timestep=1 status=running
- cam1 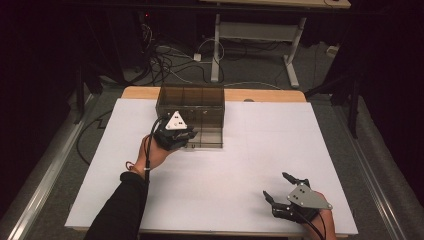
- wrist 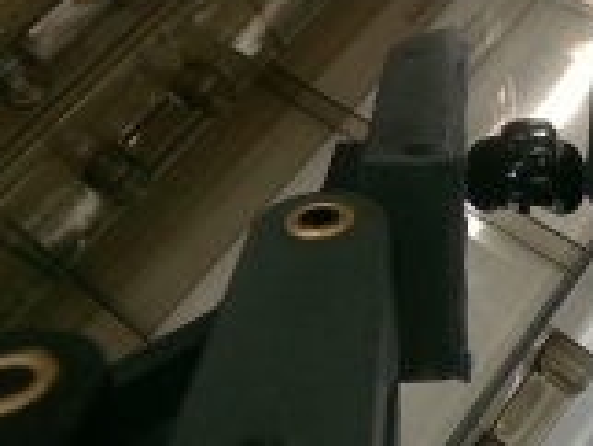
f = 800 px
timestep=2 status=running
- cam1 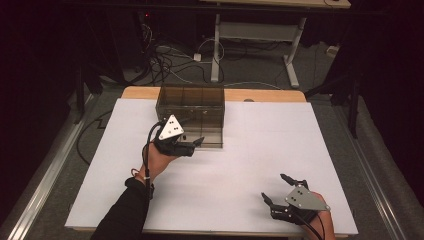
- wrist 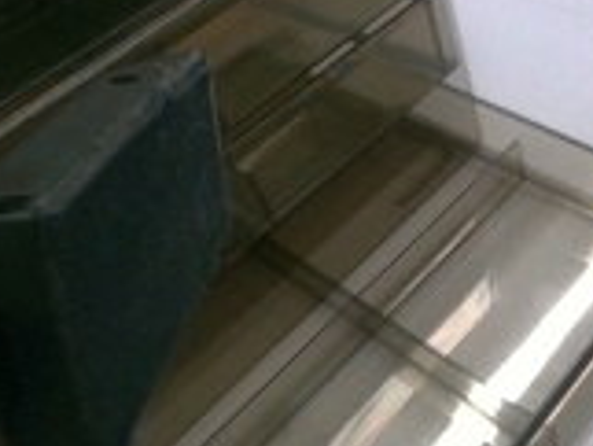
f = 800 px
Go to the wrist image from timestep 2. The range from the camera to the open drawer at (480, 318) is 22.7 centimeters.
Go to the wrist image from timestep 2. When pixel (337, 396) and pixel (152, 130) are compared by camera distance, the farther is pixel (337, 396).
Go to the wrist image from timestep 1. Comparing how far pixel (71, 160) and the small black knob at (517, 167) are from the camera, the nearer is the small black knob at (517, 167).
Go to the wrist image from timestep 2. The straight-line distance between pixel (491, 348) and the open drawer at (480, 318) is 1.0 centimeters.
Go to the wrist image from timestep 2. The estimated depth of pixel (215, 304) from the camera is 25.8 centimeters.
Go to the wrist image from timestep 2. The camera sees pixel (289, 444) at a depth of 22.1 centimeters.
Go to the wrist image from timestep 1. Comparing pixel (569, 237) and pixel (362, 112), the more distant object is pixel (362, 112).
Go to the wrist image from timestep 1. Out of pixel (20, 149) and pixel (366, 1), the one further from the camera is pixel (366, 1).
